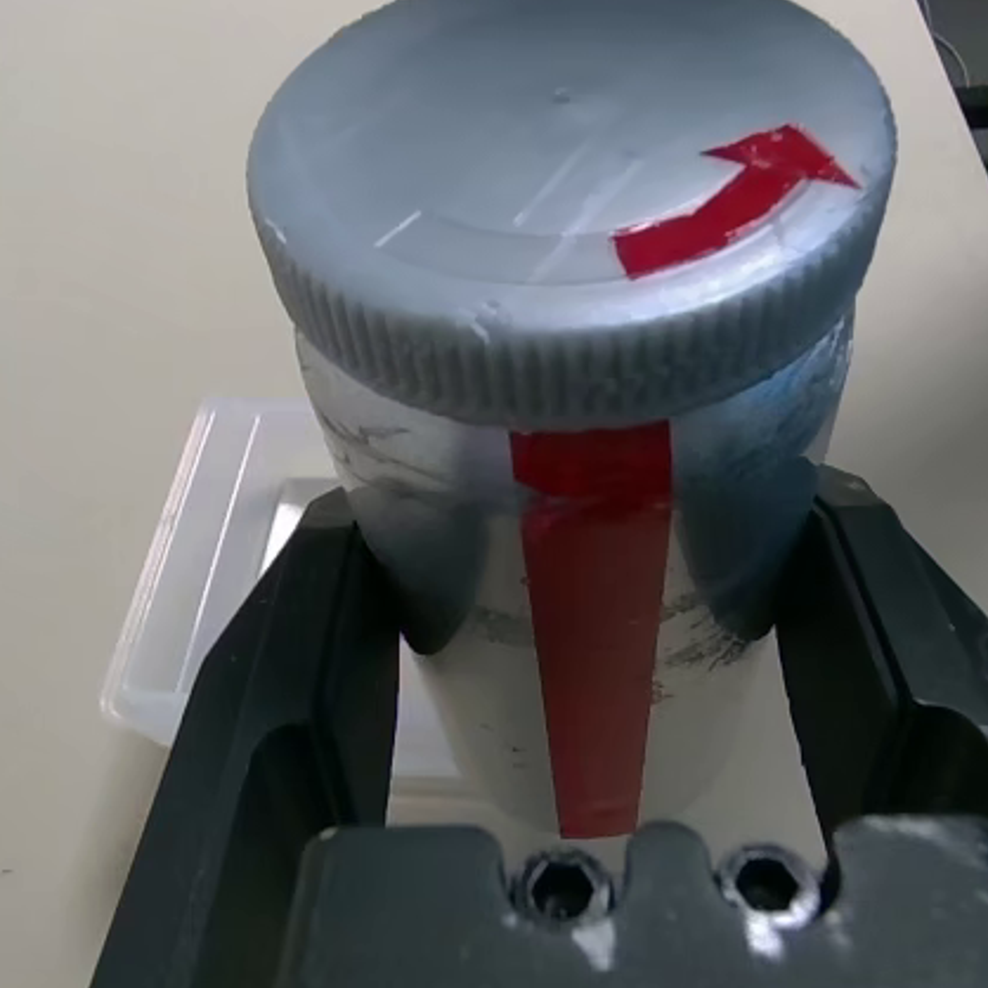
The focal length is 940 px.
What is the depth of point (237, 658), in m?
0.087
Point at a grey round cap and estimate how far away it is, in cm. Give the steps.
Pixel: (568, 195)
Opposite edges: (251, 196), (887, 196)
Size in the image = 887 - 251 = 636 px
True size ≈ 4.7 cm
Depth = focal length × true size / size in the image = 940 × 4.7 / 636 = 6.9 cm
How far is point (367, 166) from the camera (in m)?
0.071
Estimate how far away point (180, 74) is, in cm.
42.6
